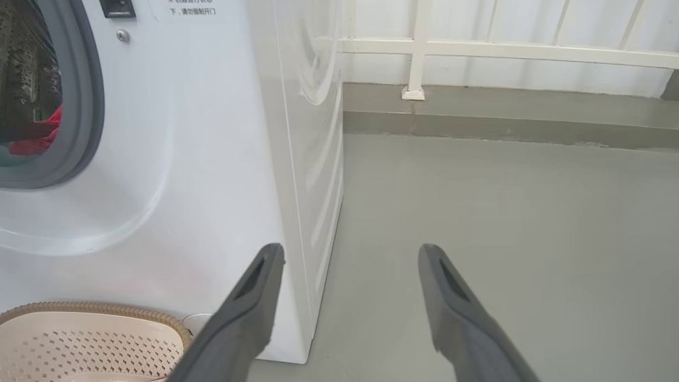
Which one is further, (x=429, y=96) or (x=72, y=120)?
(x=429, y=96)

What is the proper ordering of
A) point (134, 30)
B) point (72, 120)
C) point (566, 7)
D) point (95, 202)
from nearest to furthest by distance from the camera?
1. point (134, 30)
2. point (72, 120)
3. point (95, 202)
4. point (566, 7)

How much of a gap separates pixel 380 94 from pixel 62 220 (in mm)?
997

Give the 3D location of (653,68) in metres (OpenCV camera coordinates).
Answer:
(1.069, -0.418, 1.167)

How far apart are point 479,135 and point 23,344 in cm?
114.5

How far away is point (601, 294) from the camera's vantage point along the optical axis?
1.945 feet

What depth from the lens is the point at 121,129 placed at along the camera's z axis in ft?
0.982

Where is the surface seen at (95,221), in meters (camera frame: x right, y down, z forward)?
(-0.269, 0.034, 0.369)

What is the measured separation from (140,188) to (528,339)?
0.586 metres

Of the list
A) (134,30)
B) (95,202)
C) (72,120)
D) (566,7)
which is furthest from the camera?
(566,7)

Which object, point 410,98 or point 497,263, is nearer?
point 497,263

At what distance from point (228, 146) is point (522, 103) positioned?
1.131 meters

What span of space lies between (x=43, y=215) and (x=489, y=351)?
481 millimetres

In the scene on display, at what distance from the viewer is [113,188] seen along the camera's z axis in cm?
33.9

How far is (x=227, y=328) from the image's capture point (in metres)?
0.072

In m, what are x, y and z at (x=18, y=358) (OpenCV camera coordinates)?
(-0.430, 0.222, 0.417)

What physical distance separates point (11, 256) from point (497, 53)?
4.099ft

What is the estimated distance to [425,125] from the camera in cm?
109.0

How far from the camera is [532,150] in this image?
3.392 feet

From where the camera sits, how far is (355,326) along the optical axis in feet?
1.800

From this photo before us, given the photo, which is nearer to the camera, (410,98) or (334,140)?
(334,140)

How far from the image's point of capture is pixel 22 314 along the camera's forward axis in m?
0.418

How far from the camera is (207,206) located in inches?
12.24
